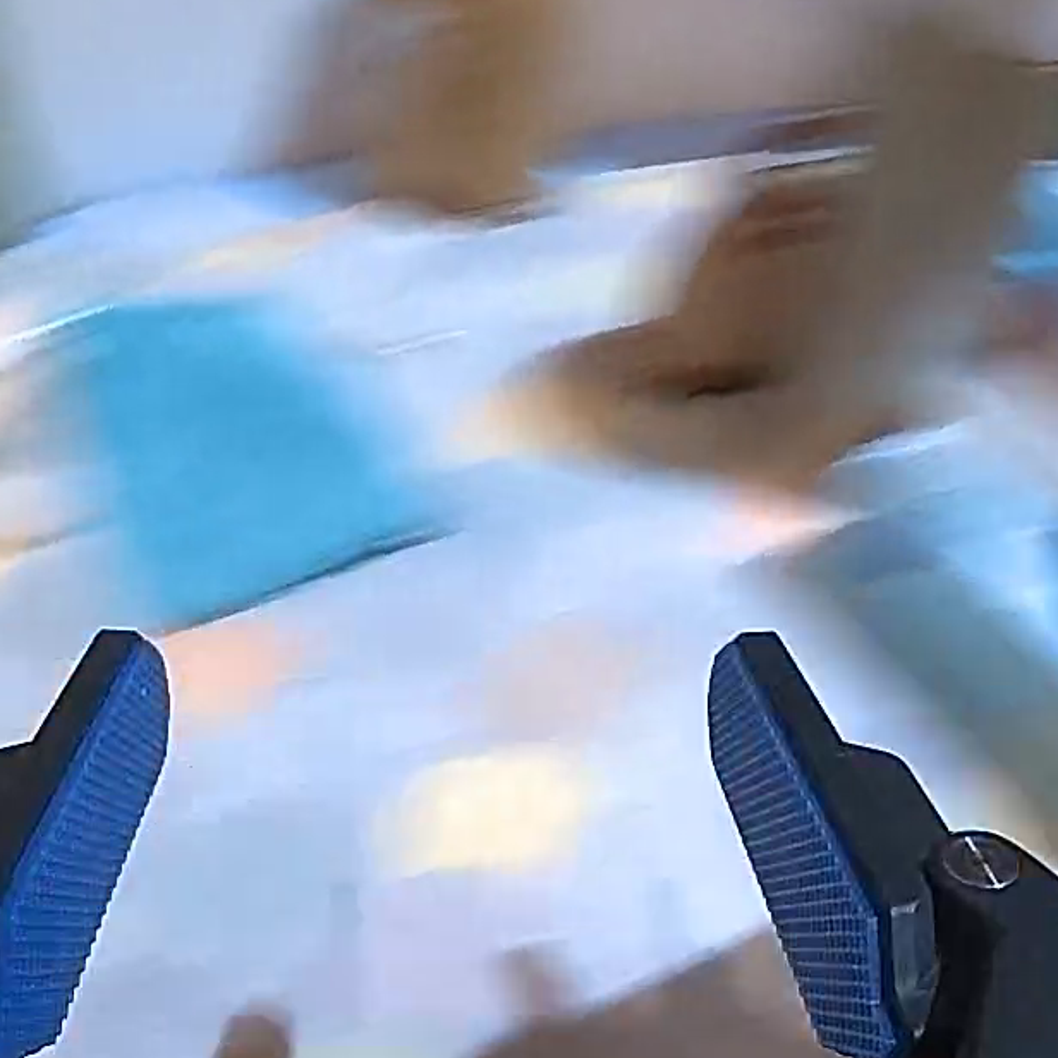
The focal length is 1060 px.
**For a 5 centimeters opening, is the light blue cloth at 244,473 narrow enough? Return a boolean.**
False

